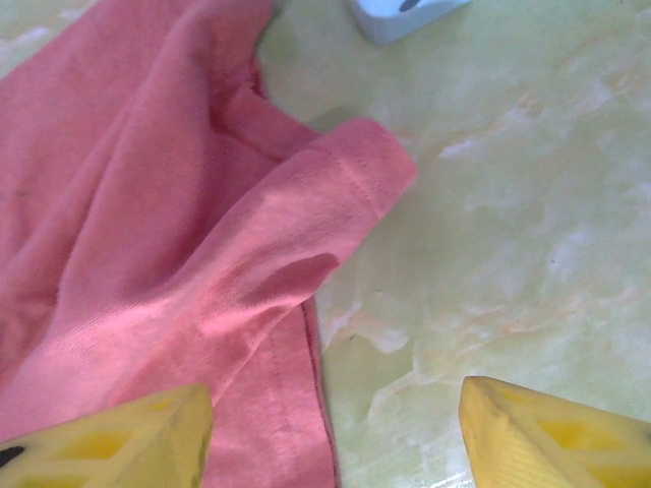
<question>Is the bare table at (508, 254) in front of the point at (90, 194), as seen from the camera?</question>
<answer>Yes.</answer>
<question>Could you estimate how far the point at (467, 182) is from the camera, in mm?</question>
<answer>149 mm.</answer>
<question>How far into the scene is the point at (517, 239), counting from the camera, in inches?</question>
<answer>6 in.</answer>
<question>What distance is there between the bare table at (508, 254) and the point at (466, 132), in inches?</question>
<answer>2 in.</answer>
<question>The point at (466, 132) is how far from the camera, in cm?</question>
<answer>15 cm.</answer>
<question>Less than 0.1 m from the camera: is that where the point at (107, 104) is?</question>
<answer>No.</answer>
